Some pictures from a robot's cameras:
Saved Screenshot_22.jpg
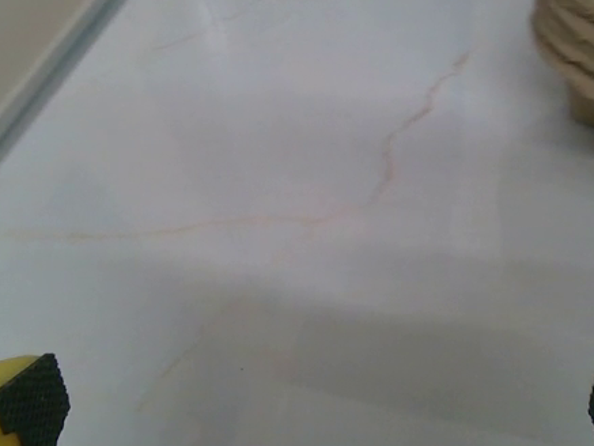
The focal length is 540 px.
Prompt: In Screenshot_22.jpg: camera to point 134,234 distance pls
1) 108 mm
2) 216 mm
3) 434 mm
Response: 2) 216 mm

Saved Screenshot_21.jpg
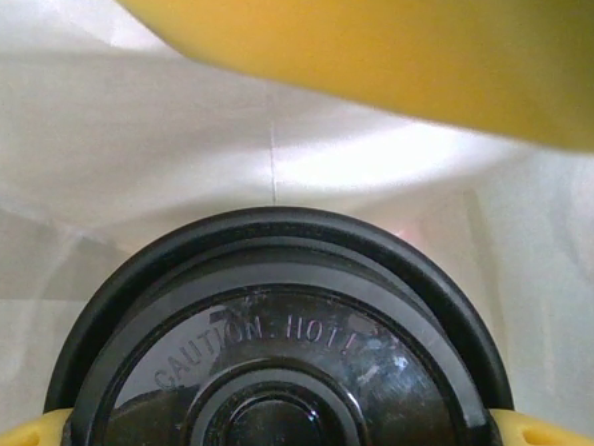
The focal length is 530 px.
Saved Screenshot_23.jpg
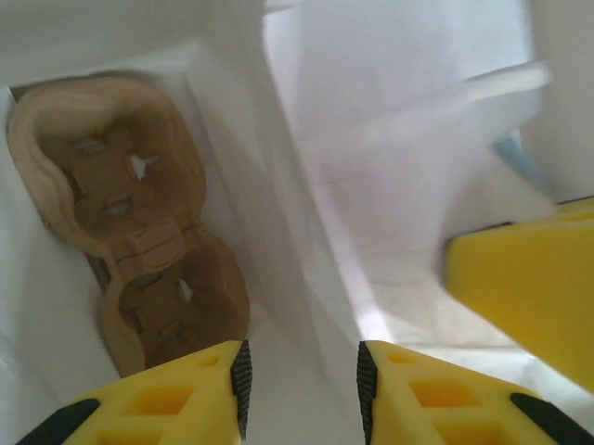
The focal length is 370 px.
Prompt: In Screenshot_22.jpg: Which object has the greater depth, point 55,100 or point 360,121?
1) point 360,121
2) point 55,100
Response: 2) point 55,100

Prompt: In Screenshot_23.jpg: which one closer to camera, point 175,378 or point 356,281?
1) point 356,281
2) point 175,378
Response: 2) point 175,378

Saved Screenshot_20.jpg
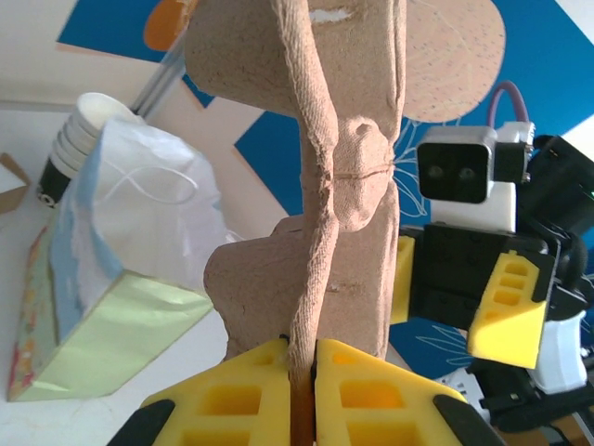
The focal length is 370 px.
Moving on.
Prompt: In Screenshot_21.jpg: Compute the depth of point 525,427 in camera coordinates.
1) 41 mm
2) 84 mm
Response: 2) 84 mm

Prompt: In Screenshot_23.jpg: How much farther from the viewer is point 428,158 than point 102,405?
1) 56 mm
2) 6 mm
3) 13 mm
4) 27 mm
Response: 4) 27 mm

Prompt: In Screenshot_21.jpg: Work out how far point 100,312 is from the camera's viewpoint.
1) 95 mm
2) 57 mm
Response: 1) 95 mm

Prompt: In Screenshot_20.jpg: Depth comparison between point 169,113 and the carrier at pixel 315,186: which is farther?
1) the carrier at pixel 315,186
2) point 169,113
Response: 2) point 169,113

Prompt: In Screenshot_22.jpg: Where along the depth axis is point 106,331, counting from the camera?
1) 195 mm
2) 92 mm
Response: 1) 195 mm

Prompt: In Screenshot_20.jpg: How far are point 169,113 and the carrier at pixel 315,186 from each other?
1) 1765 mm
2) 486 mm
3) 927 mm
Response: 3) 927 mm

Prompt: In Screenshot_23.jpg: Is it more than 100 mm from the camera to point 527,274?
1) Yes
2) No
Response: 2) No

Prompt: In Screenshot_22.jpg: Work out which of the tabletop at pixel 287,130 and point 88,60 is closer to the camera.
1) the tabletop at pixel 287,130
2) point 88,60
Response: 1) the tabletop at pixel 287,130

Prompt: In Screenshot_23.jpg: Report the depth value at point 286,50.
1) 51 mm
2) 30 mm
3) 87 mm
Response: 3) 87 mm

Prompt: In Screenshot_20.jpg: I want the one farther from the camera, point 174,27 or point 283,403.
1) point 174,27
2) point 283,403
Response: 1) point 174,27

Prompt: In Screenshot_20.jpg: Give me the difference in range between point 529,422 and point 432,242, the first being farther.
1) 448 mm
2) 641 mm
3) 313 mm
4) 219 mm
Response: 4) 219 mm

